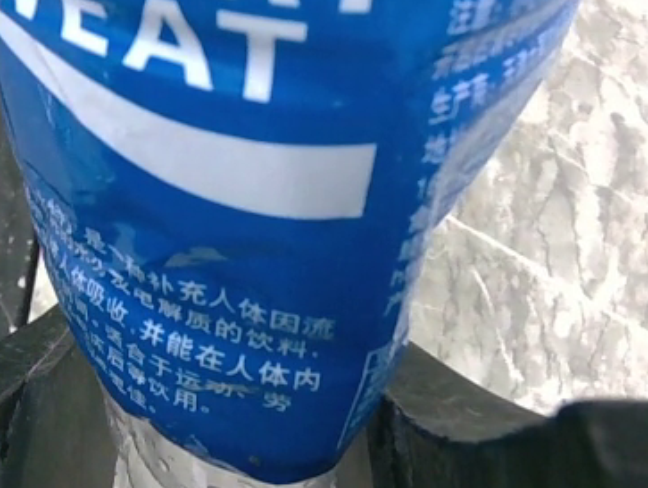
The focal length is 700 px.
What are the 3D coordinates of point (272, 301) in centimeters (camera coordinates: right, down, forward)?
(-0.5, 0.5, 6.4)

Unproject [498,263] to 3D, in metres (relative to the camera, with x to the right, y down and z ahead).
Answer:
(0.065, 0.007, 0.275)

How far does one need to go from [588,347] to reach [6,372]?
23.7cm

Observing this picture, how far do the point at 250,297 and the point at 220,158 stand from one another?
0.02m

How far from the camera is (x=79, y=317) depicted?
7.6 centimetres

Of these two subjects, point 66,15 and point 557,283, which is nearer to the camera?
point 66,15

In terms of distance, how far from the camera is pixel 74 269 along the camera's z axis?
6.8 centimetres

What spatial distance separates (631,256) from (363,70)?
25.3 centimetres

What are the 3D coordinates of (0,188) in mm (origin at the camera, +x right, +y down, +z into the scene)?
(-130, -22, 270)

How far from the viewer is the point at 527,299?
276mm

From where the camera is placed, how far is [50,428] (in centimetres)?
6.6

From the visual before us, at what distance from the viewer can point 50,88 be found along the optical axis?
0.05 metres

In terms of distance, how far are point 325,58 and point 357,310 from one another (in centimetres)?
2.6

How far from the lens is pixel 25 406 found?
77 millimetres

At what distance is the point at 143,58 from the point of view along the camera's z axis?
49 mm

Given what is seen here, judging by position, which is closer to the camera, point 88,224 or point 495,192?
point 88,224

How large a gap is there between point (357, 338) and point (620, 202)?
23.2cm

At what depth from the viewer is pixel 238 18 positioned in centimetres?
4.6

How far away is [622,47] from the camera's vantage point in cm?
27.0
